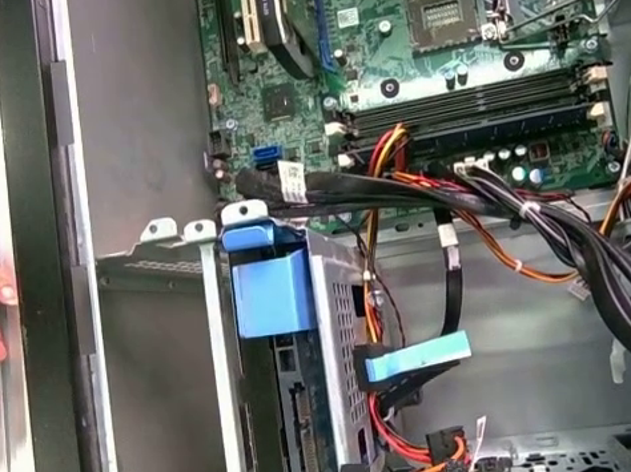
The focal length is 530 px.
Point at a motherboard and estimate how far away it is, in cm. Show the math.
Position in the image: (329, 49)
Edges: (208, 78), (604, 66)
Span in pixels = √((604 − 208)² + (78 − 66)²) = 396 px
Actual span ≈ 24.1 cm
Distance from the camera = focal length × actual span / span in pixels = 530 × 24.1 / 396 = 32.3 cm
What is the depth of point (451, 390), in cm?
32.5
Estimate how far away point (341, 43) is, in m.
0.330
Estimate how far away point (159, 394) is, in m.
0.249
